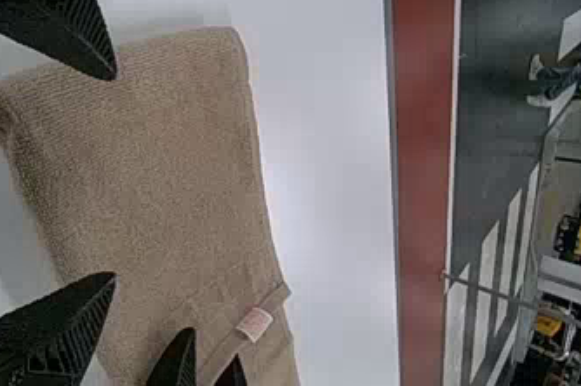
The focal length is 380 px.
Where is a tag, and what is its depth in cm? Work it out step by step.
Position in the image: (256, 320)
Opposite edges: (246, 334), (265, 311)
Size in pixels = √((265 − 246)² + (334 − 311)²) = 30 px
Actual size ≈ 2.6 cm
Distance from the camera = focal length × actual size / size in pixels = 380 × 2.6 / 30 = 32.9 cm
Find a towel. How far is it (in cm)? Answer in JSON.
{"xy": [131, 150], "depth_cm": 23.9}
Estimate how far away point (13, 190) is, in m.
0.21
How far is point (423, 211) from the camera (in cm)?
279.5
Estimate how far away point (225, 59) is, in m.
0.27
